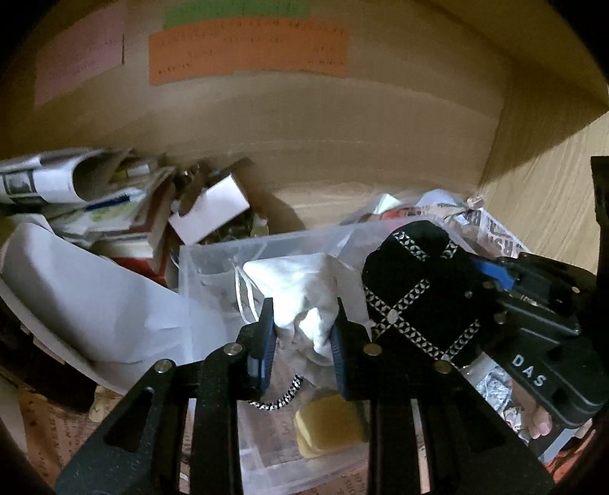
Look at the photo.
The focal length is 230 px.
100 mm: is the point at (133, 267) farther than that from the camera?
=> Yep.
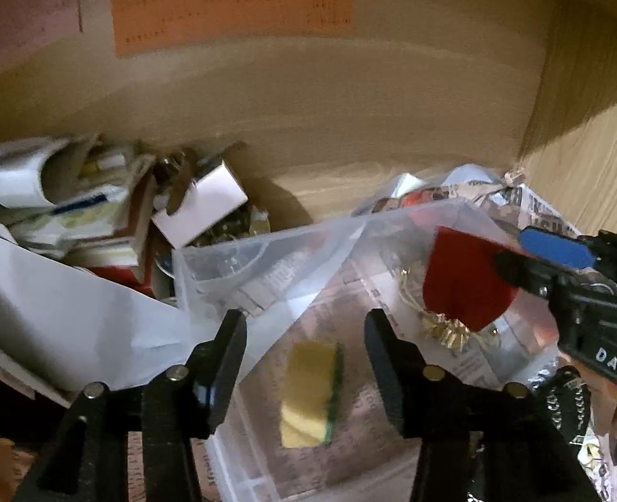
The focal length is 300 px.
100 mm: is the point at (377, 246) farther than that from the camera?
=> Yep.
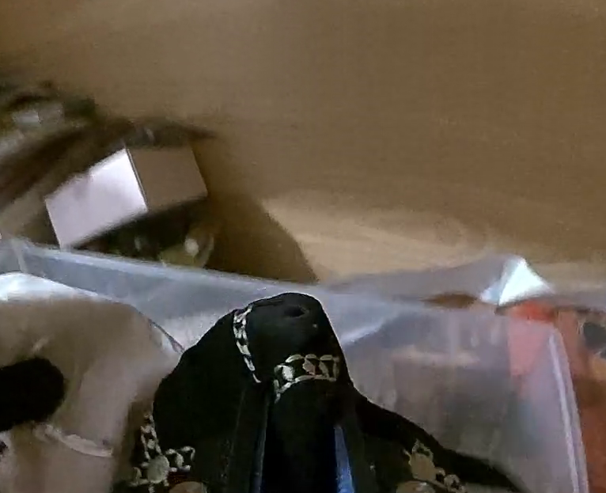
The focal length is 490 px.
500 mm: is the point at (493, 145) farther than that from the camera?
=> Nope.
